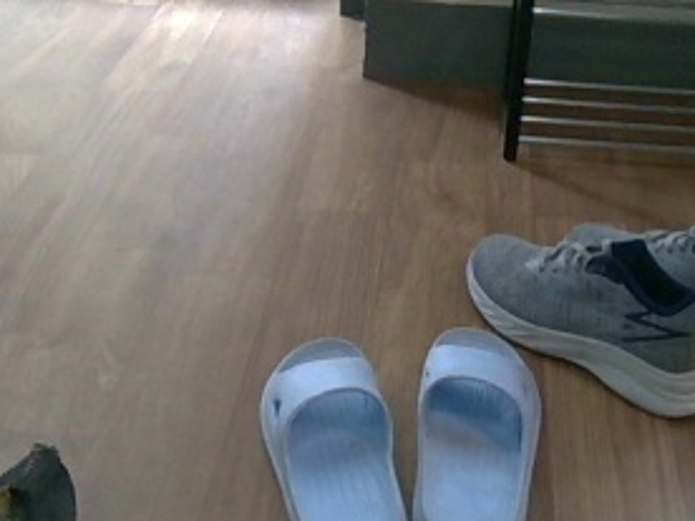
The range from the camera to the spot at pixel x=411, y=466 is 779 mm.
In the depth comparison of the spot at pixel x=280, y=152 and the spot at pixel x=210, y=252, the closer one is the spot at pixel x=210, y=252.
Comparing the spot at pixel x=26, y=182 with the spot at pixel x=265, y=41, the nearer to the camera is the spot at pixel x=26, y=182.
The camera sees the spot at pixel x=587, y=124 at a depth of 1263 mm.
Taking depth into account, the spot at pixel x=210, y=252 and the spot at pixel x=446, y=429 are 379 mm apart.
